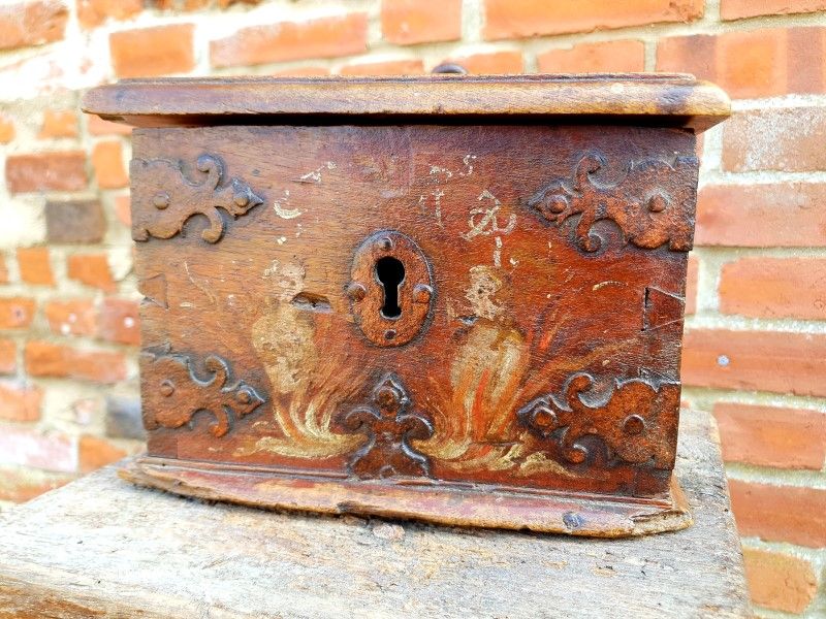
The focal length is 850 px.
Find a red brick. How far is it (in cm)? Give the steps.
Position in the image: (292, 40)
Endpoints: (210, 53), (367, 30)
Apparent size = √((367 − 210)² + (53 − 30)²) = 159 px
Physical size ≈ 21.0 cm
Distance from the camera = focal length × physical size ÷ apparent size = 850 × 21.0 ÷ 159 = 112.3 cm
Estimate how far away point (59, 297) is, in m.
1.266
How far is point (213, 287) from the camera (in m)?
0.838
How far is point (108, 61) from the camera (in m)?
1.204
